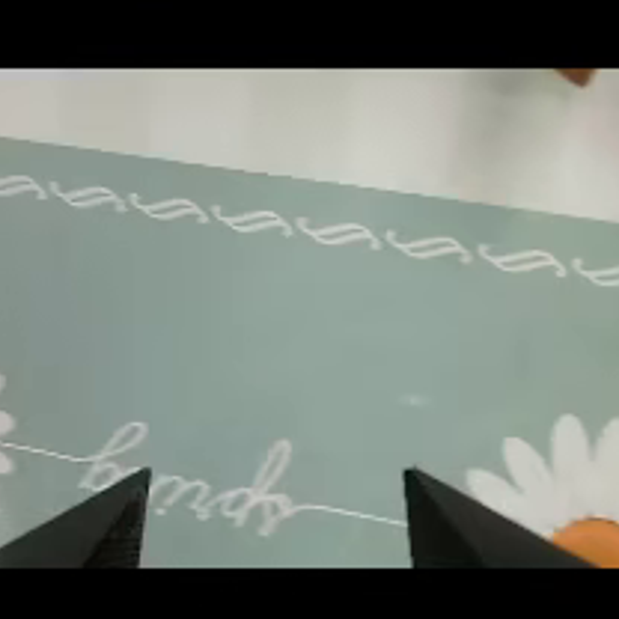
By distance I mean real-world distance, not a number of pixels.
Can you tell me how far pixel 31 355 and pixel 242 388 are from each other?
0.098 meters

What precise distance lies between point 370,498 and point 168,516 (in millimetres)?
93

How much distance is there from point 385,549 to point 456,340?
97 mm

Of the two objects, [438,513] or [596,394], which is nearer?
[438,513]

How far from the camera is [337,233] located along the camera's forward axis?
27.8 cm

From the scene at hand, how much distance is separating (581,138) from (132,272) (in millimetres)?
184

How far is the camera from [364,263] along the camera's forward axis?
0.279 metres

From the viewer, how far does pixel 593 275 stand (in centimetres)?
27.0

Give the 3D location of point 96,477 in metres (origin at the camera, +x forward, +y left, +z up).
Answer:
(0.307, 0.098, -0.078)

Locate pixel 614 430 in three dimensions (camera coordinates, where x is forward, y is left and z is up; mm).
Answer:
(276, -121, -48)

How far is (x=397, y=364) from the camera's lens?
0.928 feet

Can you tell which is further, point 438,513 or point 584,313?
point 584,313

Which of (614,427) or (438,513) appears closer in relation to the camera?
(438,513)

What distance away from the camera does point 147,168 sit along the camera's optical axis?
0.283 m

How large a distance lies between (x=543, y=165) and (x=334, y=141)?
3.11 inches

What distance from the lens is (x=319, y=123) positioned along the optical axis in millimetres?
273

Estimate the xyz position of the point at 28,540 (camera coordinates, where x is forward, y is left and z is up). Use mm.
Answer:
(137, 59, -48)

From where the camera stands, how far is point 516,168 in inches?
10.55

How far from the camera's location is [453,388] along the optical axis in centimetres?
28.1

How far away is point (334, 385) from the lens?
287 mm
